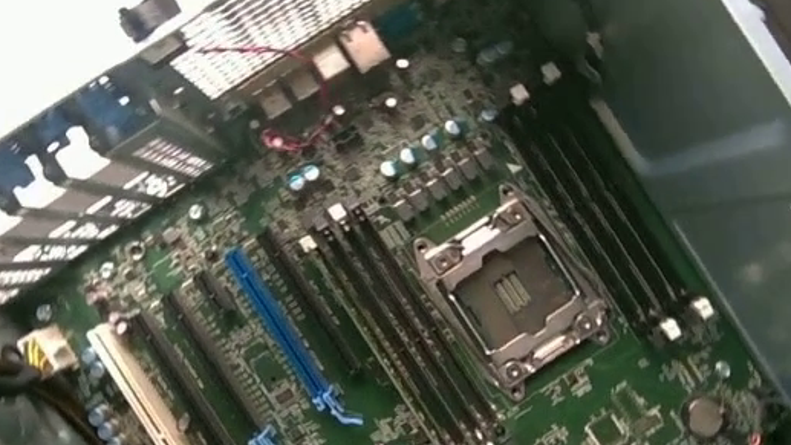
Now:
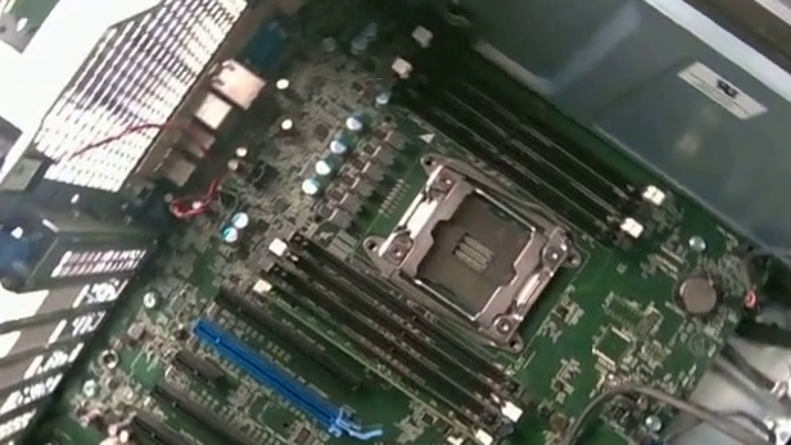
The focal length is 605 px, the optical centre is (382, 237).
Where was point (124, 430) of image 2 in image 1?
[124, 322]
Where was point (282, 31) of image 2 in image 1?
[420, 14]
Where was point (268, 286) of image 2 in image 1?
[313, 245]
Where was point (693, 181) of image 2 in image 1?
[744, 309]
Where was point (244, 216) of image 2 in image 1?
[315, 170]
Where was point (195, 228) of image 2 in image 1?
[264, 163]
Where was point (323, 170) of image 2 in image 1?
[407, 158]
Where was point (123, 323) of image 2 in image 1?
[162, 223]
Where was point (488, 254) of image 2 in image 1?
[526, 299]
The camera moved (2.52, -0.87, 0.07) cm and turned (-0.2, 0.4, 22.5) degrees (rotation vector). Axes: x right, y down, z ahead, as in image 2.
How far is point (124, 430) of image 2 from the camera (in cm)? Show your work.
In image 1: (124, 322)
Lens distortion: small
With the camera's turn undone = (124, 322) rotated by (0.2, -0.4, -22.5) degrees = (171, 413)
Disparity in x = 171 - 124 = 47 px
Pixels from centre = 171 - 382 = -211 px
Depth = (focal length · move right - pixels from centre · move ahead) / disparity = (605 · 2.52 - (-211) · 0.07) / 47 = (1524.6 - (-14.77)) / 47 = 1539.37 / 47 = 32.8 cm
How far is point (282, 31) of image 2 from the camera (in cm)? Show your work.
In image 1: (420, 14)
Lens distortion: small
With the camera's turn undone = (420, 14) rotated by (0.2, -0.4, -22.5) degrees = (327, 15)
Disparity in x = 327 - 282 = 45 px
Pixels from centre = 327 - 382 = -55 px
Depth = (focal length · move right - pixels from centre · move ahead) / disparity = (605 · 2.52 - (-55) · 0.07) / 45 = (1524.6 - (-3.85)) / 45 = 1528.45 / 45 = 34.0 cm
